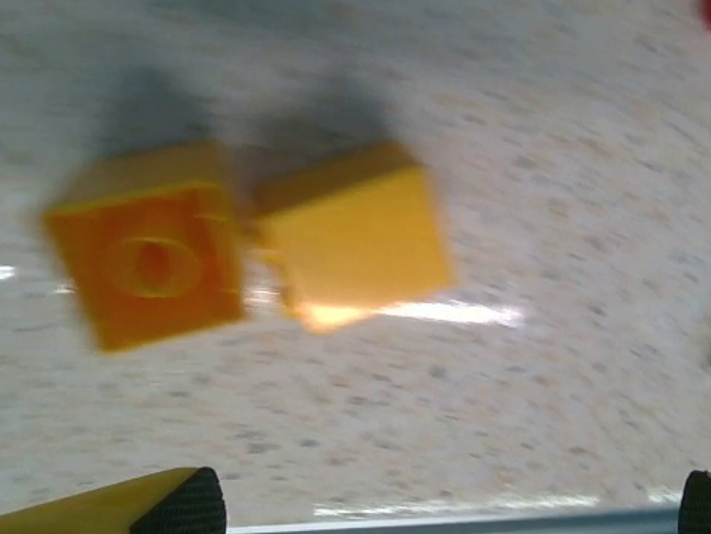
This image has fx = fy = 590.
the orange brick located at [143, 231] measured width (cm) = 3.2
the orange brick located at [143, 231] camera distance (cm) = 11.1
